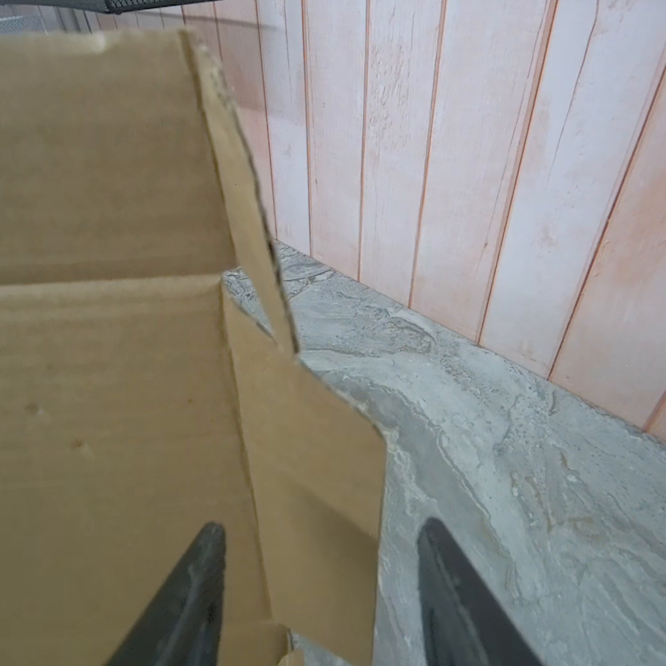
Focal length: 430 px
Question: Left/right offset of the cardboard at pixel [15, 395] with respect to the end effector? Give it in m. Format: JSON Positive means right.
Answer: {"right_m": -0.071}

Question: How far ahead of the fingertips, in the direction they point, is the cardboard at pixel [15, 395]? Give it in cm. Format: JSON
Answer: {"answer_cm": 2.1}

